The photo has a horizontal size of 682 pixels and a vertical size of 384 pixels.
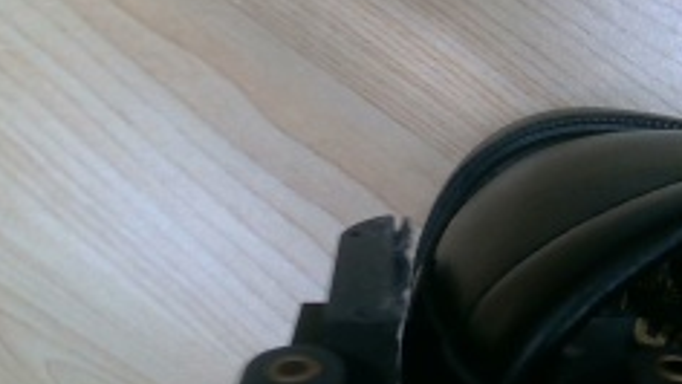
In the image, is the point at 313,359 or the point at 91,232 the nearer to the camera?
the point at 313,359

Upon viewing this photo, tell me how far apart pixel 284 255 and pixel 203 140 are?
0.04m

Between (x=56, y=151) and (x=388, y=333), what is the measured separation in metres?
0.15

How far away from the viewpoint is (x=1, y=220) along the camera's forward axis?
20.7 cm

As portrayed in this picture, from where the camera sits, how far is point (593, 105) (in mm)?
145

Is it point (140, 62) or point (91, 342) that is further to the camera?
point (91, 342)

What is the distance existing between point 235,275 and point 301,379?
114mm

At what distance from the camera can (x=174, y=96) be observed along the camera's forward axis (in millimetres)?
181

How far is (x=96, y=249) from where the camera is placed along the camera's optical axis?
0.20m

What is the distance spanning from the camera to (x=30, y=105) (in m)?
0.20

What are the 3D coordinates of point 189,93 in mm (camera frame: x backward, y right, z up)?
(-179, -41, 27)

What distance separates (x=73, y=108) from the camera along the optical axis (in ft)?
0.63

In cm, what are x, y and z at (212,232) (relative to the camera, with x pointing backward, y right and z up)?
(-18.3, -3.6, -1.2)

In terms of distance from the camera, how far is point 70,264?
20.1 centimetres

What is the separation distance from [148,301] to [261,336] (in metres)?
0.04

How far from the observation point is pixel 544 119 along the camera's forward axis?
0.485 ft

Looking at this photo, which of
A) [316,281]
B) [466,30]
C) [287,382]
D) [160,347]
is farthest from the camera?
[160,347]

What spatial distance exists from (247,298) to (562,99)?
10.2cm

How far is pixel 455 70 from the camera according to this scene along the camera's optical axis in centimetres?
15.4

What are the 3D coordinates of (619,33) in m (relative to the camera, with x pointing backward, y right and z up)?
(-0.141, 0.064, 0.036)

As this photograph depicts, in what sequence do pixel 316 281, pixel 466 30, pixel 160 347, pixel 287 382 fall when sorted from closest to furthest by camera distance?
pixel 287 382 < pixel 466 30 < pixel 316 281 < pixel 160 347

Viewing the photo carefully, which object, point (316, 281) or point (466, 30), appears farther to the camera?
point (316, 281)

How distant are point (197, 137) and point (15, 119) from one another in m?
0.06
